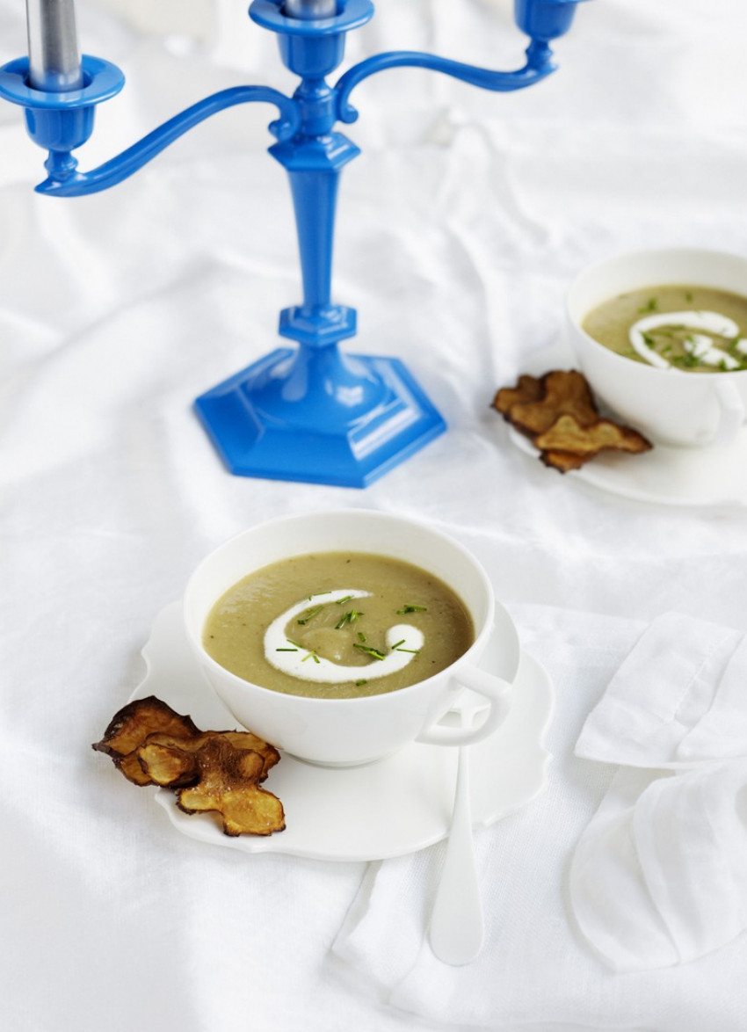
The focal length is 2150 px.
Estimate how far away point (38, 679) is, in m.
0.893
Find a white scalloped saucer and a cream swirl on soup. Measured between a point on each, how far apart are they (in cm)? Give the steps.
White scalloped saucer: at (373, 788), depth ≈ 80.8 cm
Cream swirl on soup: at (332, 669), depth ≈ 80.7 cm
Difference in the image plane ≈ 4.8 cm
Depth difference = 80.8 - 80.7 = 0.1 cm
Total distance = √(difference in the image plane² + depth difference²) = √(4.8² + 0.1²) = 4.8 cm
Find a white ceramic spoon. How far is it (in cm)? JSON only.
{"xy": [458, 870], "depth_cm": 78.5}
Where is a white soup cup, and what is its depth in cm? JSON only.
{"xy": [363, 713], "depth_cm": 77.3}
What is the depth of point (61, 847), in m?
0.809
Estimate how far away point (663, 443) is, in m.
1.027
